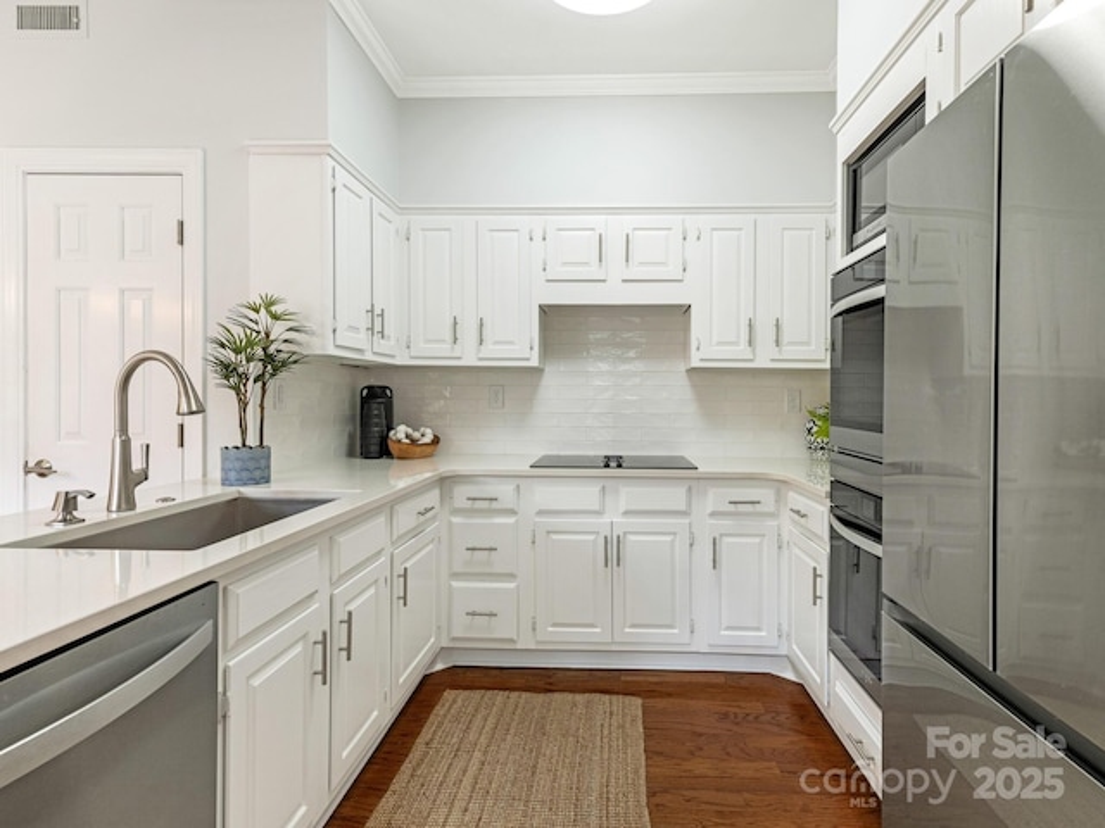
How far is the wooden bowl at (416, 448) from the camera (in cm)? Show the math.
Opposite edges: (389, 449), (439, 445)
Real span ≈ 25.4 cm
Span in pixels = sqrt((439 - 389)^2 + (449 - 445)^2) = 50 px
Focal length ≈ 700 px
Distance from the camera = focal length * real span / span in pixels = 700 * 25.4 / 50 = 355.6 cm
